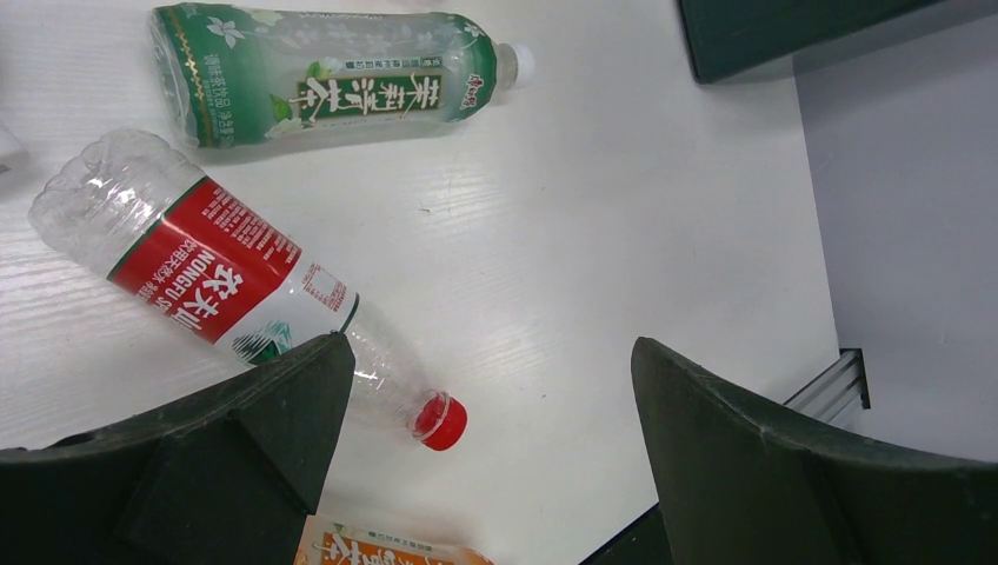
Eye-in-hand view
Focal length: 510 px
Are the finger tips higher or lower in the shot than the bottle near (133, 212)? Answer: lower
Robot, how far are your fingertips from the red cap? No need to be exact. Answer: approx. 6 inches
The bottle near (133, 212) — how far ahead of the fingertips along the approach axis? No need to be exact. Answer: approx. 3 inches
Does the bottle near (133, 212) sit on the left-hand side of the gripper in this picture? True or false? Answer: true
